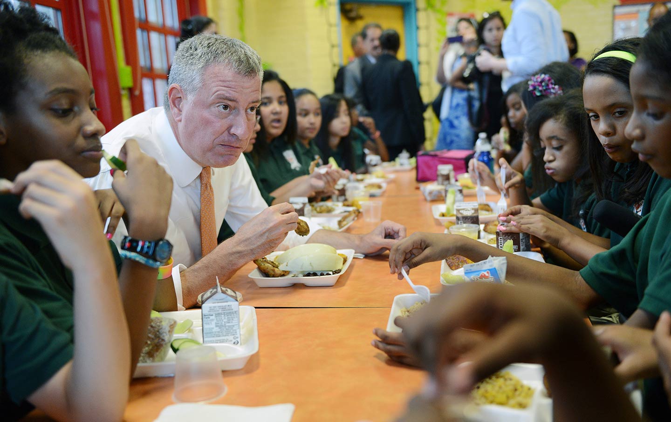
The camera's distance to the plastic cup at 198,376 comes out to 1.26 m.
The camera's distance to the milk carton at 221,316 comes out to 1.40 m.
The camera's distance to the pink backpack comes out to 3.62 m.
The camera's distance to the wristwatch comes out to 1.25 m.
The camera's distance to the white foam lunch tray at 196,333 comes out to 1.47 m.
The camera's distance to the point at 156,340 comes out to 1.35 m.
